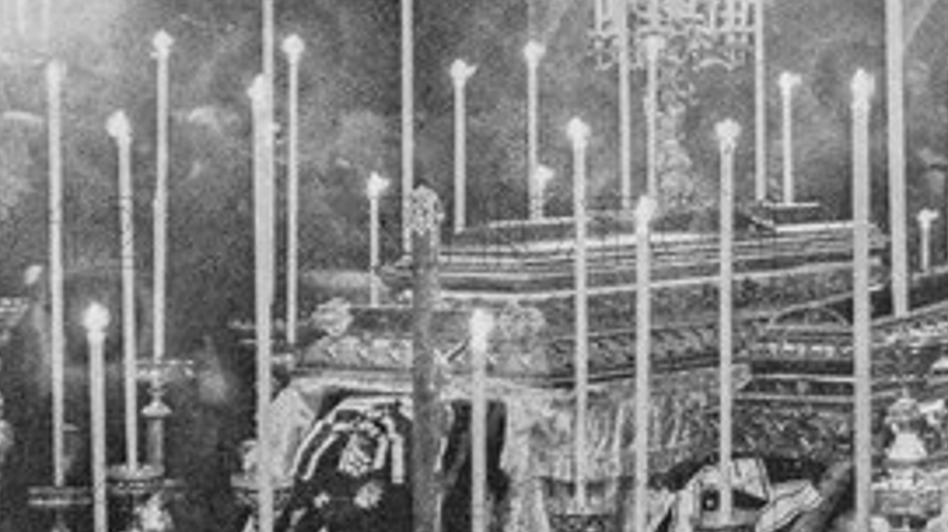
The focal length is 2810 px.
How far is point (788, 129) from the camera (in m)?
6.277
